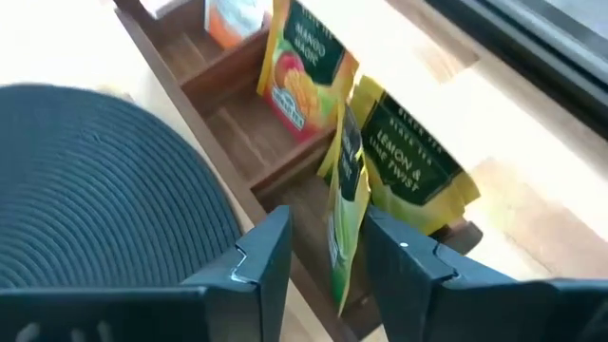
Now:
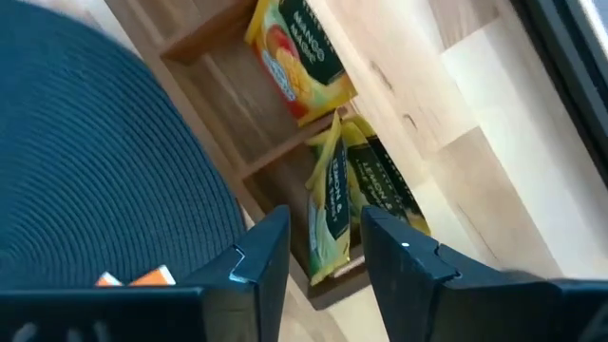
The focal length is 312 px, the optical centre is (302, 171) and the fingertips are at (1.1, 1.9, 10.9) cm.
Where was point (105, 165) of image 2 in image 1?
[111, 218]
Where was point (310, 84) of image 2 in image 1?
[316, 92]
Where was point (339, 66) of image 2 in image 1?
[339, 48]
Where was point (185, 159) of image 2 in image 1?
[194, 203]
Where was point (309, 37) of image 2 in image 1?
[310, 39]
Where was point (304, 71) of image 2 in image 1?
[309, 80]
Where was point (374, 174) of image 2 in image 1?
[392, 140]
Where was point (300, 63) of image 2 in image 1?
[305, 73]
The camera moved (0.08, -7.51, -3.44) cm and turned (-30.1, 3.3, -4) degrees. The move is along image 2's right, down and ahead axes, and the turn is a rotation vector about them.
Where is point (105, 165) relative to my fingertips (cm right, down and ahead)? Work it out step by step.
In image 1: (111, 218)
Lens distortion: small
Without the rotation = (111, 218) rotated by (30.1, -3.3, 4) degrees = (72, 30)
Shift in y = 30 - 165 = -135 px
Pixels from centre = 30 - 171 = -141 px
Depth = (focal length * move down - pixels from centre * move ahead) / shift = (312 * (-7.51) - (-141) * (-3.44)) / (-135) = (-2343.12 - 485.04) / (-135) = -2828.16 / (-135) = 20.9 cm
Right of the camera = (x - centre x) * depth / focal length = (105 - 302) * 20.9 / 312 = -13.2 cm
Down from the camera = (y - centre y) * depth / focal length = (165 - 171) * 20.9 / 312 = -0.4 cm
From the fingertips = (right, down, depth) - fingertips = (-13.2, -0.4, 20.9) - (1.1, 1.9, 10.9) = (-14.3, -2.3, 10.0) cm
Between the fingers? no
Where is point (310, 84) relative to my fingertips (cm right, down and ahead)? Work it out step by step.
In image 1: (316, 92)
Lens distortion: small
Without the rotation = (316, 92) rotated by (30.1, -3.3, 4) degrees = (314, -132)
Shift in y = -132 - 84 = -216 px
Pixels from centre = -132 - 171 = -303 px
Depth = (focal length * move down - pixels from centre * move ahead) / shift = (312 * (-7.51) - (-303) * (-3.44)) / (-216) = (-2343.12 - 1042.32) / (-216) = -3385.44 / (-216) = 15.7 cm
Right of the camera = (x - centre x) * depth / focal length = (310 - 302) * 15.7 / 312 = 0.4 cm
Down from the camera = (y - centre y) * depth / focal length = (84 - 171) * 15.7 / 312 = -4.4 cm
From the fingertips = (right, down, depth) - fingertips = (0.4, -4.4, 15.7) - (1.1, 1.9, 10.9) = (-0.7, -6.3, 4.8) cm
Between the fingers? no
